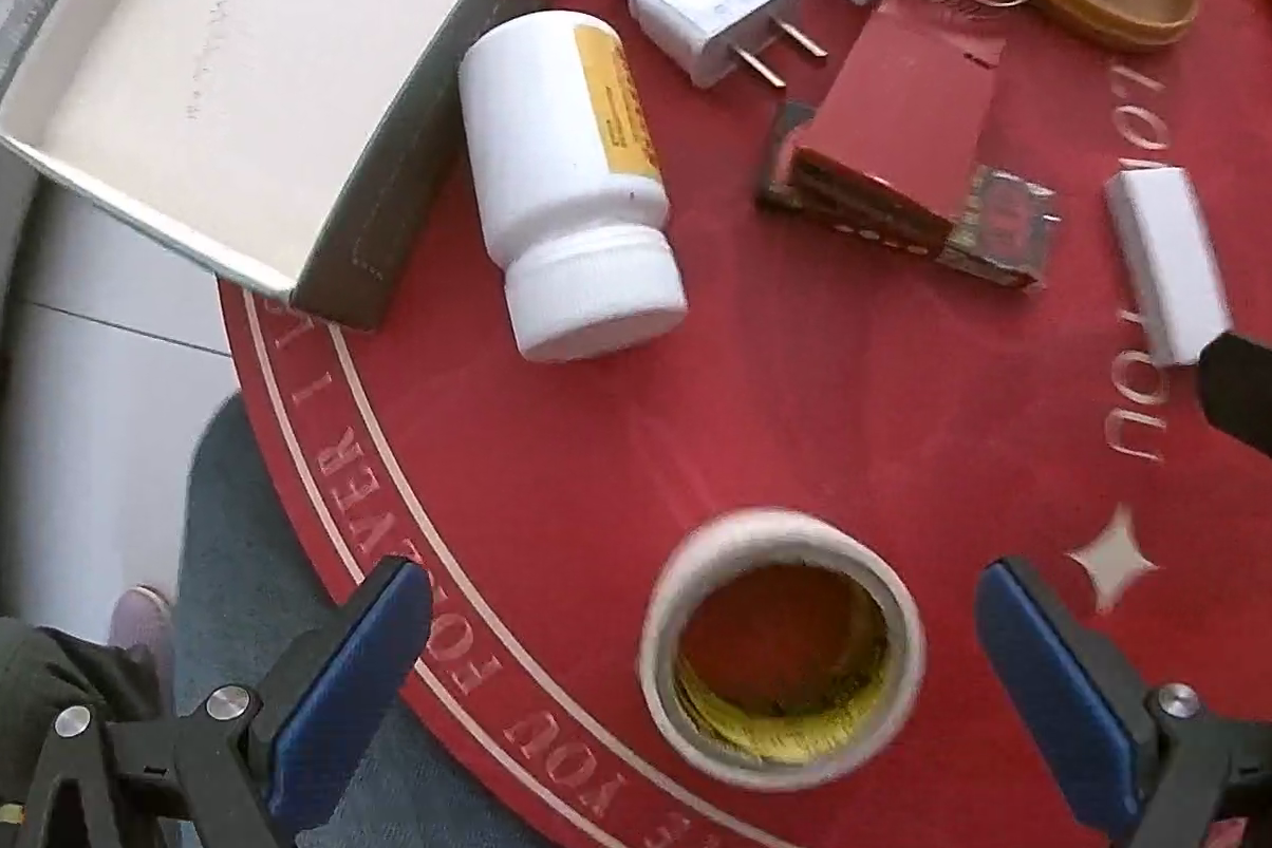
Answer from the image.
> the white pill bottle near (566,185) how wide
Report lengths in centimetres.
Around 4.5 cm.
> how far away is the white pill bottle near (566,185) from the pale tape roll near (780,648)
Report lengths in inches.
Around 5.3 in.
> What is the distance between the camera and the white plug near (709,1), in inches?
Around 6.8 in.
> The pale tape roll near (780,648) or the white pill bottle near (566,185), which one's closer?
The white pill bottle.
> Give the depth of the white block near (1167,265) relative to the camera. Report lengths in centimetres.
Around 17.2 cm.
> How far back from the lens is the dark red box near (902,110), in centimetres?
Around 16.9 cm.
